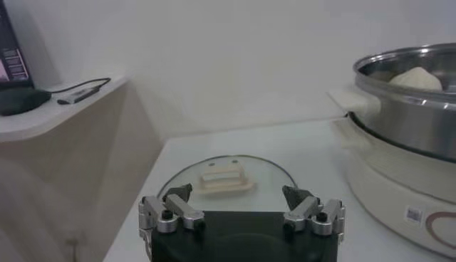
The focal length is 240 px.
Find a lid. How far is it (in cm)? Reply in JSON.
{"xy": [238, 182], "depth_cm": 42.9}
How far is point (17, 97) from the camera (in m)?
0.443
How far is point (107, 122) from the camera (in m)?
0.716
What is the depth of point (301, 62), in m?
0.618
